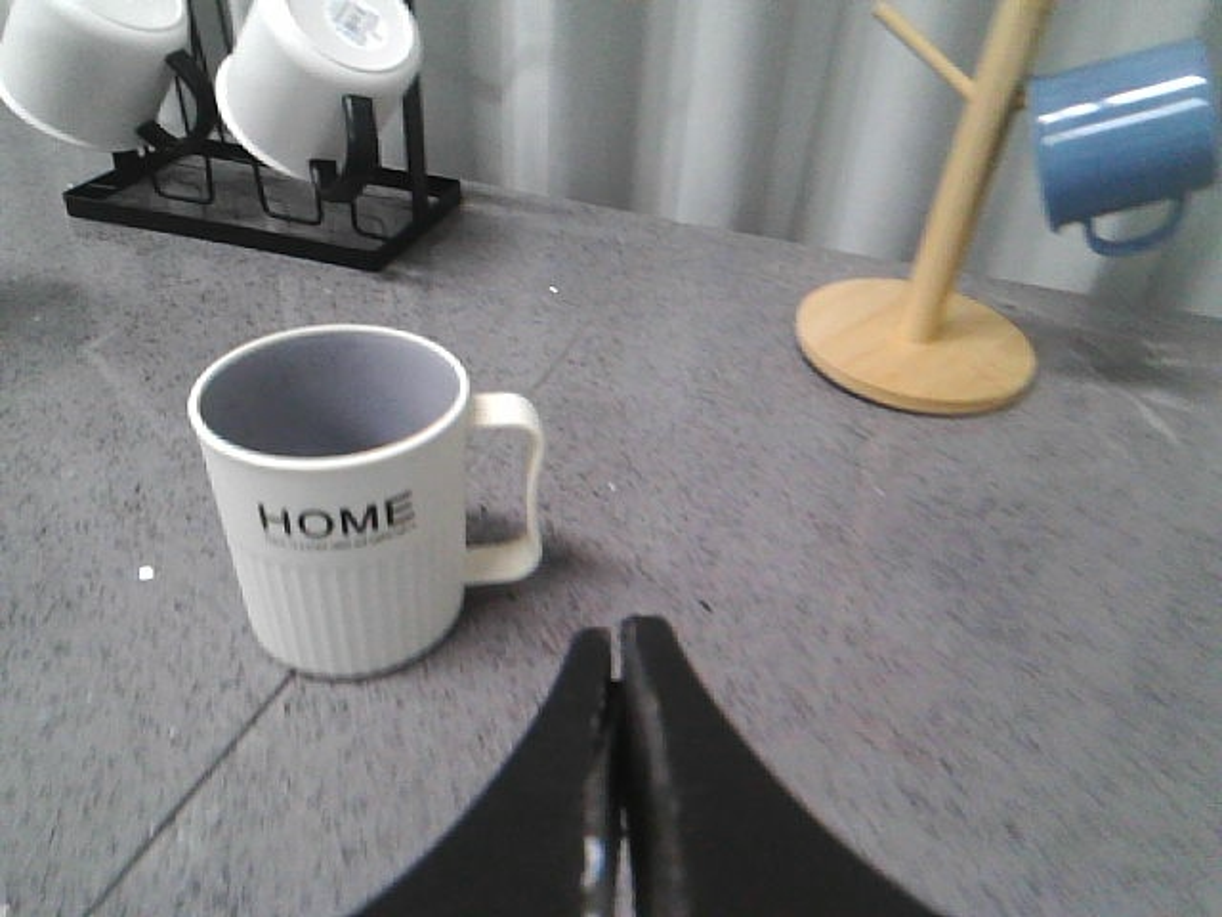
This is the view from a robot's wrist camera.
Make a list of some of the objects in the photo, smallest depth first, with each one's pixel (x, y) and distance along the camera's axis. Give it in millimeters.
white HOME mug: [335, 461]; 260 mm
blue mug: [1140, 127]; 395 mm
white cup: [285, 81]; 488 mm
wooden mug tree: [917, 344]; 506 mm
white cup: [88, 73]; 530 mm
black metal rack: [218, 191]; 659 mm

